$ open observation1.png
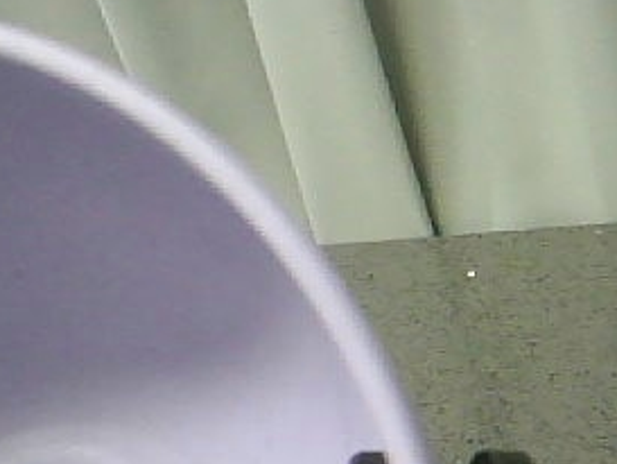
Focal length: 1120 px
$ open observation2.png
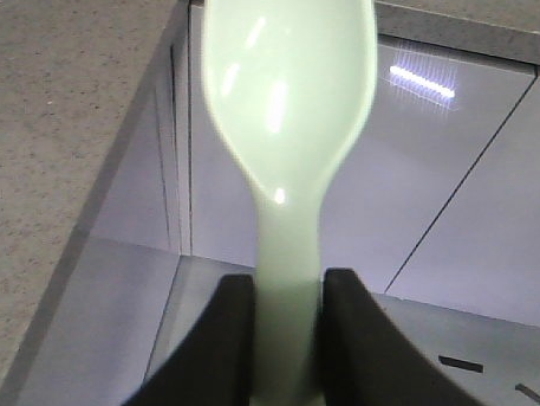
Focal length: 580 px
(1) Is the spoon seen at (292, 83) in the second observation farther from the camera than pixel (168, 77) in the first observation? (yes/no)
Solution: No.
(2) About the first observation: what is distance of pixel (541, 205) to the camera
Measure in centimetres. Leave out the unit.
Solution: 77.9
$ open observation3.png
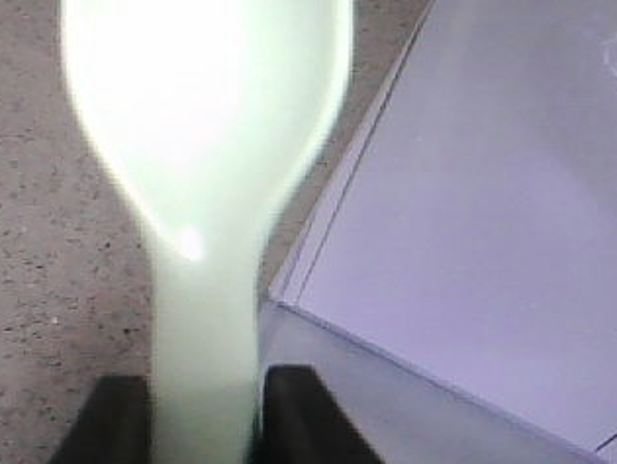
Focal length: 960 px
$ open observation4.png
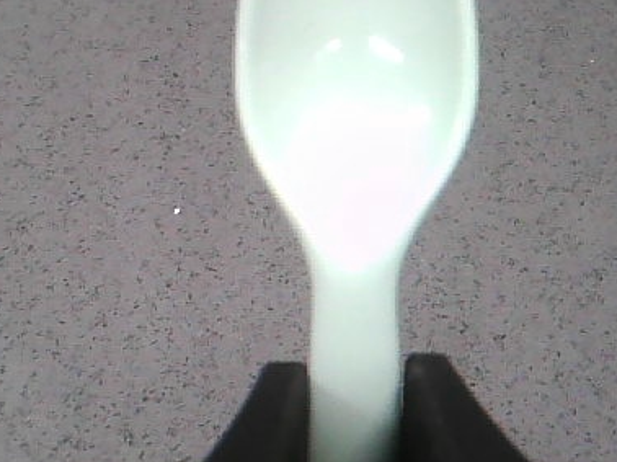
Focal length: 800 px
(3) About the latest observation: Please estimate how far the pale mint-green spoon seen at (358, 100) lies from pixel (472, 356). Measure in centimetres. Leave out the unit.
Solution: 30.7
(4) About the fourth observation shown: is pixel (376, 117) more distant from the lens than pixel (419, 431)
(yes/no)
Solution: Yes.
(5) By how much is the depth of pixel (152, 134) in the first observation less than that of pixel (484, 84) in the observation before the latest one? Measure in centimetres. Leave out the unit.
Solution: 73.6
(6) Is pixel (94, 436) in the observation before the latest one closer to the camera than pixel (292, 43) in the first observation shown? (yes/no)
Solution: Yes.
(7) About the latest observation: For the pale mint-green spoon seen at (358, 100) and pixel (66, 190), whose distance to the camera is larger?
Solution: pixel (66, 190)
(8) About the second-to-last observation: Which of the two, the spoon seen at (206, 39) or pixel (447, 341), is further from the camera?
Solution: pixel (447, 341)
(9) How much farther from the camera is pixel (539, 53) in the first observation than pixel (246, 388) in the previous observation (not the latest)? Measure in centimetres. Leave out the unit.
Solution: 60.8
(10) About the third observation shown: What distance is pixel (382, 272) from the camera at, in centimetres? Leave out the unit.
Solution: 113.9
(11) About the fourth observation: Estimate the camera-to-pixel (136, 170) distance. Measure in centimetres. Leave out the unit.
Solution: 47.3
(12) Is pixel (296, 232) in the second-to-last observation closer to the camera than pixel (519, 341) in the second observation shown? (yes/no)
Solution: Yes.
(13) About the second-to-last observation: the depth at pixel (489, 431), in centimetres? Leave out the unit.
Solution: 137.6
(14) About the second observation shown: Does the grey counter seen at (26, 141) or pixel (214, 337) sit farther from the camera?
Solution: grey counter seen at (26, 141)
